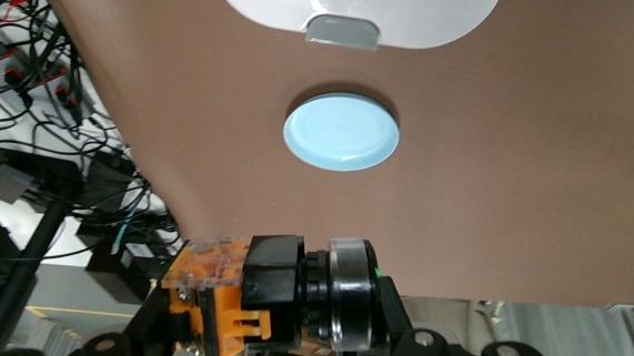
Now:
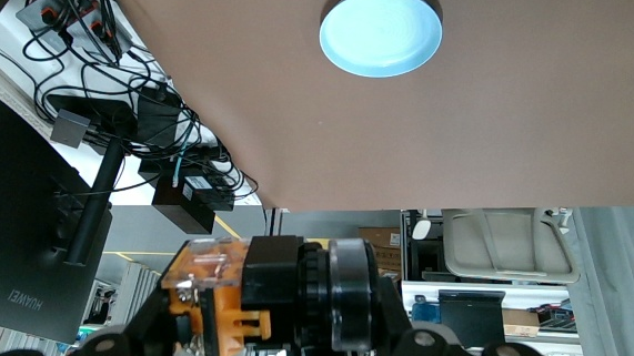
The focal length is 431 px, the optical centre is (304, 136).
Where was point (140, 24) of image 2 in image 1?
[106, 94]
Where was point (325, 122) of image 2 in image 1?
[279, 204]
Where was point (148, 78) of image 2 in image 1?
[104, 143]
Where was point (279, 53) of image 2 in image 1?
[242, 137]
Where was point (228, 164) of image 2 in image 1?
[174, 234]
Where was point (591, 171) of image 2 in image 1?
[523, 271]
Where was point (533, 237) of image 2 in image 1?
[468, 326]
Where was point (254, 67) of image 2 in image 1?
[216, 146]
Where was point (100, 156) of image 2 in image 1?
[37, 217]
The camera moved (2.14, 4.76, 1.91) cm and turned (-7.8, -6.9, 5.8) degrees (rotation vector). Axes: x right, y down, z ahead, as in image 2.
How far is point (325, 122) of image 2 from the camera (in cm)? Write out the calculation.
Match in image 1: (279, 204)
Lens distortion: small
Without the rotation = (279, 204) rotated by (7.8, 6.9, -5.8) degrees = (335, 144)
Parallax in y = 144 − 122 = 22 px
Pixels from centre = 144 − 136 = 8 px
Depth = (focal length × move down − pixels from centre × move ahead) ÷ parallax = (431 × 4.76 − 8 × 1.91) ÷ 22 = (2051.56 − 15.28) ÷ 22 = 2036.28 ÷ 22 = 92.6 cm
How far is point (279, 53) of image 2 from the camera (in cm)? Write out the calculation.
Match in image 1: (242, 137)
Lens distortion: small
Without the rotation = (242, 137) rotated by (7.8, 6.9, -5.8) degrees = (291, 82)
Parallax in y = 82 − 53 = 29 px
Pixels from centre = 82 − 136 = -54 px
Depth = (focal length × move down − pixels from centre × move ahead) ÷ parallax = (431 × 4.76 − (-54) × 1.91) ÷ 29 = (2051.56 − (-103.14)) ÷ 29 = 2154.7 ÷ 29 = 74.3 cm
